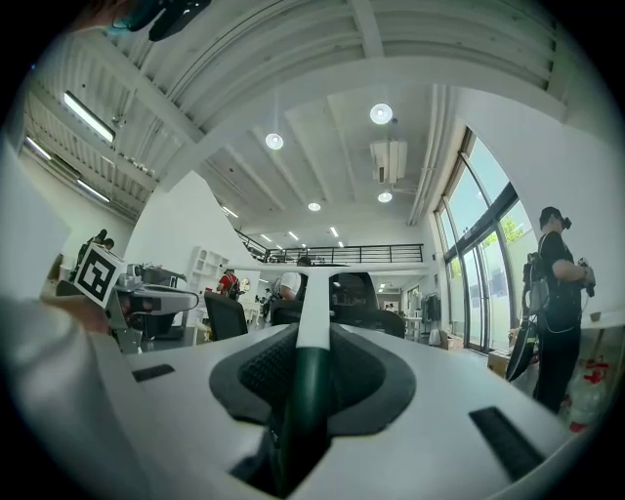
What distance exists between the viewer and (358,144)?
378.8 cm

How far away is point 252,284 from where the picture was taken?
471.6 centimetres

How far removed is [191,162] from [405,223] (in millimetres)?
6650

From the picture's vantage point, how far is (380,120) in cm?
251.1

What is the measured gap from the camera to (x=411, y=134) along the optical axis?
9.278ft

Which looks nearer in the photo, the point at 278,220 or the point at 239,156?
the point at 239,156

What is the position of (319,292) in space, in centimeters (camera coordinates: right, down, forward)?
(0.5, 3.7, 12.9)

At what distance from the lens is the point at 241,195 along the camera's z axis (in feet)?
20.599

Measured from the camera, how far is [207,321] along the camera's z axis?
2971mm

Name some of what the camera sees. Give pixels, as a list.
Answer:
- dark green handle (311, 392)

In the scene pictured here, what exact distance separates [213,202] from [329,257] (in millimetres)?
4679

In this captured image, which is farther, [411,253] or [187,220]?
[411,253]

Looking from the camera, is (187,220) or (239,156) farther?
(239,156)

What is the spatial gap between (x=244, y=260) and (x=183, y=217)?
2.221m

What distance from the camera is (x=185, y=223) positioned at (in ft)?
9.230

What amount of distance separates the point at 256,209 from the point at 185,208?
466.0 centimetres

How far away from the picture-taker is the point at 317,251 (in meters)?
6.437

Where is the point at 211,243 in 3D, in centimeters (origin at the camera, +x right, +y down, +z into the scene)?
(-276.8, -21.2, 348.3)
